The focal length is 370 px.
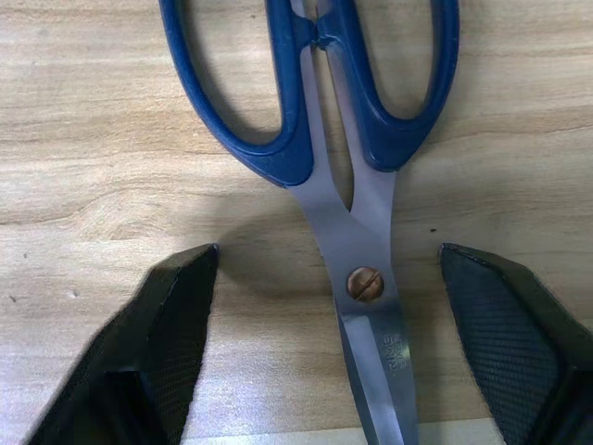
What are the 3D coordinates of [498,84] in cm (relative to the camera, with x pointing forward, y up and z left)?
(10.8, 4.2, -6.1)

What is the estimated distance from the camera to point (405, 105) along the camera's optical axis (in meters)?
0.106

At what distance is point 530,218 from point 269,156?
0.262 feet

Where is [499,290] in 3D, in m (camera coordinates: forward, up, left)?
(0.075, -0.014, -0.042)

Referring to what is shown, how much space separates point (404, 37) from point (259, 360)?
10.4 cm

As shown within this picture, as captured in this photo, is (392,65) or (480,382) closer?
(480,382)

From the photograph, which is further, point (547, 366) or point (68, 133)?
point (68, 133)

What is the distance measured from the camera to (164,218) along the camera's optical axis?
10.6cm

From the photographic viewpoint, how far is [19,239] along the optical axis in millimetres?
106

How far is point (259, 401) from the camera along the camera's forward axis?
10.5 cm

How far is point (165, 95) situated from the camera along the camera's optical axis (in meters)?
0.106

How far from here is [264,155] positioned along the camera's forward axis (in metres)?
0.097

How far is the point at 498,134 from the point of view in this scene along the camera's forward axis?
10.8cm

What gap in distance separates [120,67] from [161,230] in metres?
0.050

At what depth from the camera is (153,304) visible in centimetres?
6.8

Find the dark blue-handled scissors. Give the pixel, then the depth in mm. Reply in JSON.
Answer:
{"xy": [344, 184], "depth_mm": 104}

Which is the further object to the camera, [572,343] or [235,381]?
[235,381]

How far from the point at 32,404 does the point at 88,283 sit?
38 millimetres
